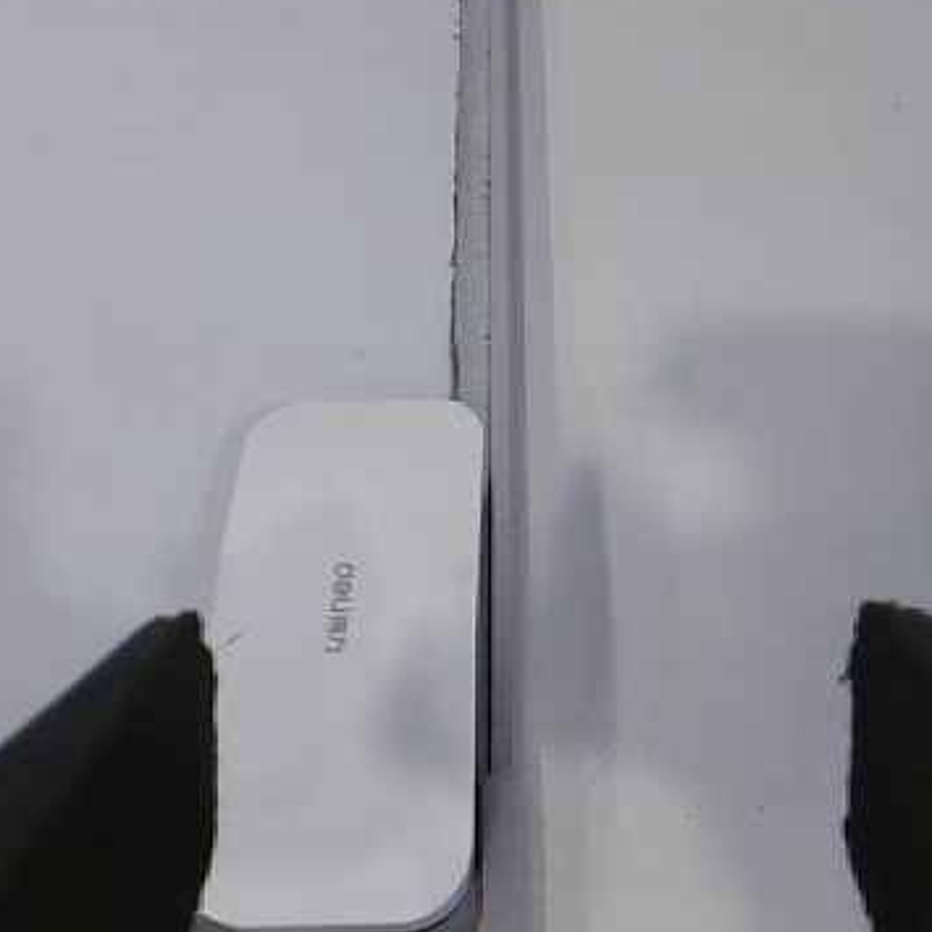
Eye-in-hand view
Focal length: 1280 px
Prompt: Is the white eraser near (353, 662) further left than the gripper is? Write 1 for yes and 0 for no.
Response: 1

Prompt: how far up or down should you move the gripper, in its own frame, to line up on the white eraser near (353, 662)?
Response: 0.094 m down

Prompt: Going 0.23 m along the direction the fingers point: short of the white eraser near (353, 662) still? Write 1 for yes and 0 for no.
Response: 0

